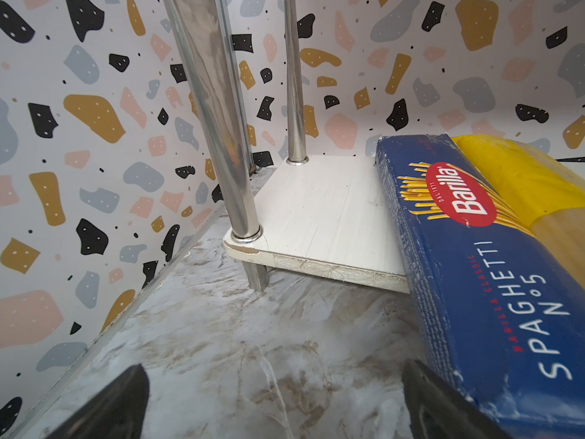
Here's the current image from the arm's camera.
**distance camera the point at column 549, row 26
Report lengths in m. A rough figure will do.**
0.34 m

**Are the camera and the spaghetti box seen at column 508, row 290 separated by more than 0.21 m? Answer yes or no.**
no

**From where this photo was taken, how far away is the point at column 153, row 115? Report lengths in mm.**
347 mm

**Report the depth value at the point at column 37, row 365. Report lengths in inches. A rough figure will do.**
9 in

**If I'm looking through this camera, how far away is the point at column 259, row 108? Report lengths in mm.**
498 mm

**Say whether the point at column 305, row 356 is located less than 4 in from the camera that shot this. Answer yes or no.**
no

